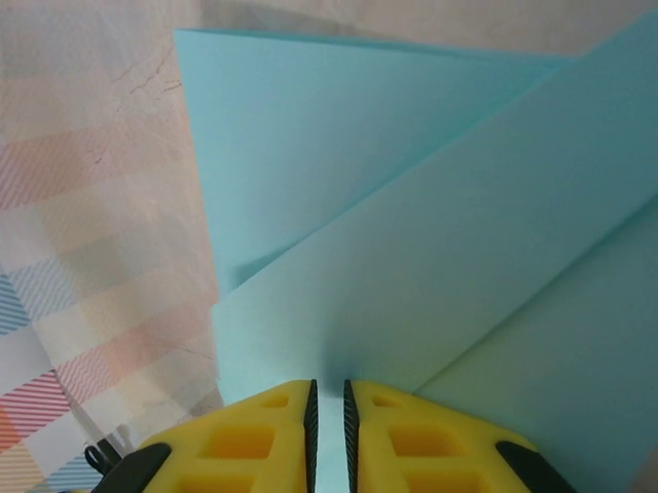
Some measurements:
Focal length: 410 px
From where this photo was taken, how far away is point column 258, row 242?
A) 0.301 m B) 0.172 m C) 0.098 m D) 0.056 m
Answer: C
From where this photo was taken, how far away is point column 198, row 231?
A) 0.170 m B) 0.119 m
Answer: B
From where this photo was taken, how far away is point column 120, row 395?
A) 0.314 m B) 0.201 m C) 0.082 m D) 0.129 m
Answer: A
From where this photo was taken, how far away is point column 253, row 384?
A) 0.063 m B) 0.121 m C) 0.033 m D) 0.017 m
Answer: B
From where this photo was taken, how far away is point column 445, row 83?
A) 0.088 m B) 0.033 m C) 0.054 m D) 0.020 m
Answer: C
